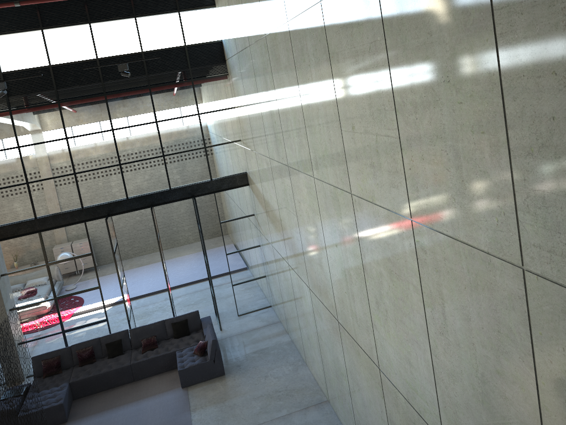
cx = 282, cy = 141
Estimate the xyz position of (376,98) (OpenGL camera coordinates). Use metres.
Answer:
(0.91, 0.42, -4.69)

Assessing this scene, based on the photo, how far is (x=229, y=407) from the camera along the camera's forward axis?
9.47m

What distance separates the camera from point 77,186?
470 inches

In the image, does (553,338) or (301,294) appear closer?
(553,338)

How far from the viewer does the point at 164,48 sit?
40.2ft

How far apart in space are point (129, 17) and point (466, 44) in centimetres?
1035

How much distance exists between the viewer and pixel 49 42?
455 inches

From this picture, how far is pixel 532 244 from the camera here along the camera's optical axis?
302 centimetres

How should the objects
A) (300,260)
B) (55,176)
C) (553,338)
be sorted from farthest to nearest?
(55,176) > (300,260) > (553,338)

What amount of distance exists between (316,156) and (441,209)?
3.05 m

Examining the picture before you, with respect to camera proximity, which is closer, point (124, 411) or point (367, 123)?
point (367, 123)

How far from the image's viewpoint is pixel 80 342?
448 inches

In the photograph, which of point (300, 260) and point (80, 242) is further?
point (80, 242)

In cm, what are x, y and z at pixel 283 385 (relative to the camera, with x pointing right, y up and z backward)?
(1, -495, -986)

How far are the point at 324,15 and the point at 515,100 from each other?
10.0 feet

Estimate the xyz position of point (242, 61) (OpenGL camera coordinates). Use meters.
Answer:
(-0.87, 1.74, -10.57)

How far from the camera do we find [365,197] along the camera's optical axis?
215 inches

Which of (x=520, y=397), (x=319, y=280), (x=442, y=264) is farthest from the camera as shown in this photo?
(x=319, y=280)

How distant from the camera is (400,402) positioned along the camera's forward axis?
5646 mm

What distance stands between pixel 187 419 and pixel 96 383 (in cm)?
268

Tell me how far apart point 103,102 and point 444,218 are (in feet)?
32.8

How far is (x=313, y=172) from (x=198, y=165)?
20.0 ft

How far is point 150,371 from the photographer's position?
1099cm
